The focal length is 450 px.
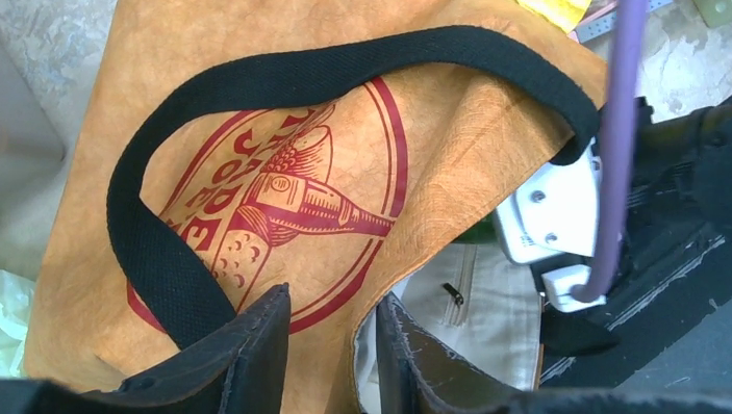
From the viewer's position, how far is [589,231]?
194mm

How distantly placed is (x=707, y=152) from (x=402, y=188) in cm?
10.6

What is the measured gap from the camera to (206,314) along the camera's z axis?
0.159 metres

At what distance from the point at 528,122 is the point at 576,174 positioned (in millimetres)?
49

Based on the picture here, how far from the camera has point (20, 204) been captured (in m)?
0.353

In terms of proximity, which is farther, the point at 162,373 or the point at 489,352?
the point at 489,352

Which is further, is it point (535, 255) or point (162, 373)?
point (535, 255)

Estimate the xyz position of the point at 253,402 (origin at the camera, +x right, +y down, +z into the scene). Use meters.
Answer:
(-0.022, 0.038, 0.085)

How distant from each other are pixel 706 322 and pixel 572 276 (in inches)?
12.24

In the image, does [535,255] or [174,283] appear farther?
[535,255]

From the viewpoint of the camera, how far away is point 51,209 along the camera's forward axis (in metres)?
0.356

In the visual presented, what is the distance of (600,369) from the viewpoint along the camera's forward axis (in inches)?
15.65

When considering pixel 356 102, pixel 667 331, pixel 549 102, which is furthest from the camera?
pixel 667 331

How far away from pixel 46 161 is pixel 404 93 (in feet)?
0.976

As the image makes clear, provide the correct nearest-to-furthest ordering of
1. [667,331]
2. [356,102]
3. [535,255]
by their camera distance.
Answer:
[356,102], [535,255], [667,331]

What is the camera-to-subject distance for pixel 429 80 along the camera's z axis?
0.170m

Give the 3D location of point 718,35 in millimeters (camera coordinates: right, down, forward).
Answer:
(327, -159, 422)

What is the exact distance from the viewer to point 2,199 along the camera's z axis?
351mm

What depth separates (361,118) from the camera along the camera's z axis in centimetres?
17.2

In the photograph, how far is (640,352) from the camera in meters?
0.402

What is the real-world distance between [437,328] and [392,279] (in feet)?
0.787

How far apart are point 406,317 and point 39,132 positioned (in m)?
0.331

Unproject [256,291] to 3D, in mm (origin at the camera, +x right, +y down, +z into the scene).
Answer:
(-40, 31, 163)
